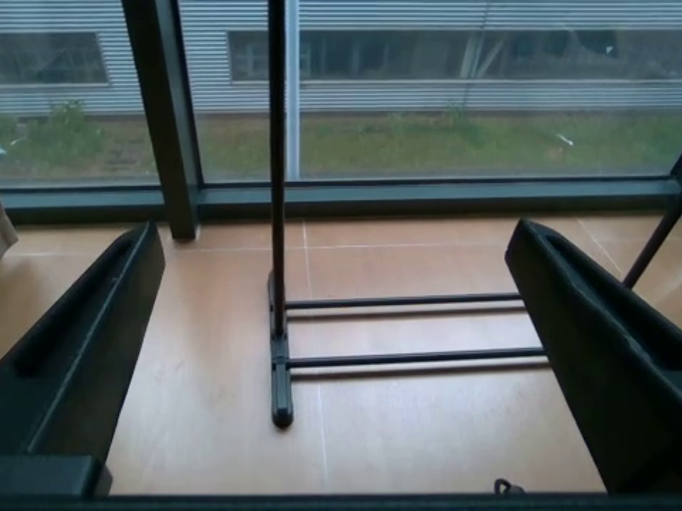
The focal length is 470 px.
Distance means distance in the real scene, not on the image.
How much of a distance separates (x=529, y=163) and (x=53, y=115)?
4.410ft

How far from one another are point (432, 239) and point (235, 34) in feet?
2.402

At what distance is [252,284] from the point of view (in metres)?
1.117

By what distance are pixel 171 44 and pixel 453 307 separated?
34.23 inches

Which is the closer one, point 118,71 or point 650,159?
point 118,71

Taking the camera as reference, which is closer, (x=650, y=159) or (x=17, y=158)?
(x=17, y=158)

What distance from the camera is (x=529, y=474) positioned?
82.6cm

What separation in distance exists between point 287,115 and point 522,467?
96.1 centimetres

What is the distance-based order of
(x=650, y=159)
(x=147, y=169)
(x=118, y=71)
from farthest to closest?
(x=650, y=159), (x=147, y=169), (x=118, y=71)

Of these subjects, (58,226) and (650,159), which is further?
(650,159)

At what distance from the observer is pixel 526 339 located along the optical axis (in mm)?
1059

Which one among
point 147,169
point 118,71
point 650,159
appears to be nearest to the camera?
point 118,71

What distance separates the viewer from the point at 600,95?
131.7 cm

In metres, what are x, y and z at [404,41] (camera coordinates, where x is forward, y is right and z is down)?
(1.147, 0.152, -0.525)

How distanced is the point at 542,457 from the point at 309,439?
0.418 metres

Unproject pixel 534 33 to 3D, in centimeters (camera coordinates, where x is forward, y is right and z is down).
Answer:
(117.9, 47.7, -55.1)

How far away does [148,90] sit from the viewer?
3.110ft

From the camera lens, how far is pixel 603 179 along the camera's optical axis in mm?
1496

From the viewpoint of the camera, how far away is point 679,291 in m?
1.225

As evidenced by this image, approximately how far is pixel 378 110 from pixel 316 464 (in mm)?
893

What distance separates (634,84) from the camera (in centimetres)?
130.9

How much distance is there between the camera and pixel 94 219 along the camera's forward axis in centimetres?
123.6

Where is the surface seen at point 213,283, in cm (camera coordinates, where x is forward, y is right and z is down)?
(111.1, -31.2, 6.7)
